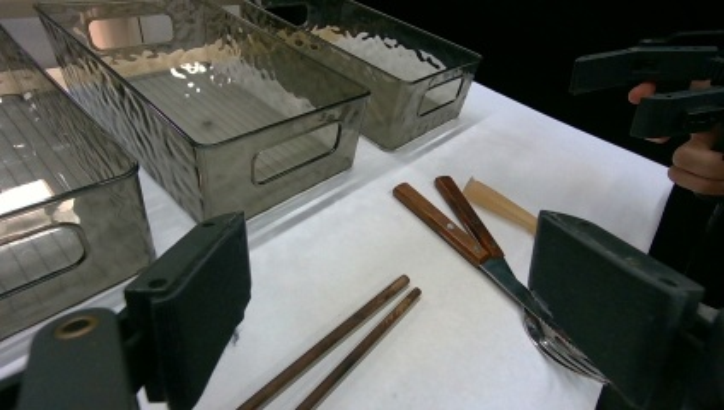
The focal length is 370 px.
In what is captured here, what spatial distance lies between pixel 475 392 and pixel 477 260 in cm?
9.5

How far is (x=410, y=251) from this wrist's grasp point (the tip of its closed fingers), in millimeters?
174

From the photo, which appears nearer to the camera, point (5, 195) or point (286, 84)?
point (5, 195)

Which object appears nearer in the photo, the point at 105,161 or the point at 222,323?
the point at 222,323

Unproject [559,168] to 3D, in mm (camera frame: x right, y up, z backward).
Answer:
(226, 43, -423)

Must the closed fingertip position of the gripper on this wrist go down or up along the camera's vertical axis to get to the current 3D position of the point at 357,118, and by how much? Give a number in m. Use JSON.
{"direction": "up", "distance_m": 0.079}

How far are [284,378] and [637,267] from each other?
177mm

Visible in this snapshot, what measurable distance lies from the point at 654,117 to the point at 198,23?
44.0 centimetres

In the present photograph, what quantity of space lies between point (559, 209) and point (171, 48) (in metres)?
0.452

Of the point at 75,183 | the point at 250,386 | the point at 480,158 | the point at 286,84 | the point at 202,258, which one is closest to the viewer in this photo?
the point at 202,258

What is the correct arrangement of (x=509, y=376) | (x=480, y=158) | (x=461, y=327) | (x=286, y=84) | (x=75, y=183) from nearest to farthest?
(x=509, y=376) < (x=461, y=327) < (x=75, y=183) < (x=286, y=84) < (x=480, y=158)

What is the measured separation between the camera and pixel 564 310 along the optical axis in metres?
0.086

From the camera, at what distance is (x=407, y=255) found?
0.280m

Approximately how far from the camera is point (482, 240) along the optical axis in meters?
0.293

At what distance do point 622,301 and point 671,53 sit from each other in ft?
0.873

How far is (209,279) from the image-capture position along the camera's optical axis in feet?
0.244

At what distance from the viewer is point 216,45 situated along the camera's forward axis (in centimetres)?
42.9

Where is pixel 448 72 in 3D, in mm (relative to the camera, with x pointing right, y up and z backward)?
(87, 135, -375)

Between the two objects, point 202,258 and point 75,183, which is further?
point 75,183

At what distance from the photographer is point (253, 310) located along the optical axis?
0.737 ft

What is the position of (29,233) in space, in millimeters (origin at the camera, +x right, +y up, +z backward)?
(-148, -12, -163)

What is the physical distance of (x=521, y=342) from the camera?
0.240m

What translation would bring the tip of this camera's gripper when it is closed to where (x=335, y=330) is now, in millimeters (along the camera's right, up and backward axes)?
(-25, -67, -107)

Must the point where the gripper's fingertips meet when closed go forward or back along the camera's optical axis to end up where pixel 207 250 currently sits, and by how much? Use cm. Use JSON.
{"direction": "back", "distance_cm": 3.7}

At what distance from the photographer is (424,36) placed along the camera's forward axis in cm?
46.4

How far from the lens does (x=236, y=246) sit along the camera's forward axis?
0.088 m

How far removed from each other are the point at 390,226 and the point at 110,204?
0.190 meters
